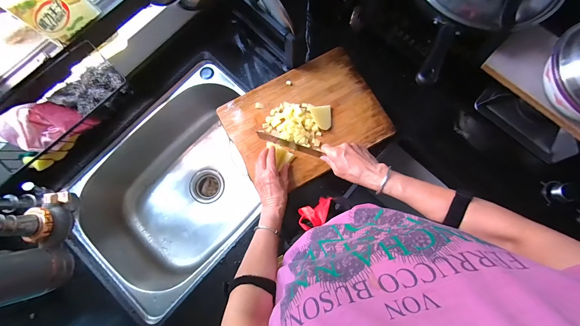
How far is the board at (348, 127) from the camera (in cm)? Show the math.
Endpoints: (240, 154), (369, 86)
Physical size ≈ 36.5 cm
Size in pixels = √((369 - 240)² + (154 - 86)²) = 146 px
Focal length ≈ 260 px
Distance = focal length · physical size / size in pixels = 260 · 36.5 / 146 = 65.0 cm
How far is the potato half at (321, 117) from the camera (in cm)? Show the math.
Endpoints: (324, 105), (324, 130)
Physical size ≈ 6.1 cm
Size in pixels = 130 - 105 = 25 px
Distance = focal length · physical size / size in pixels = 260 · 6.1 / 25 = 63.4 cm
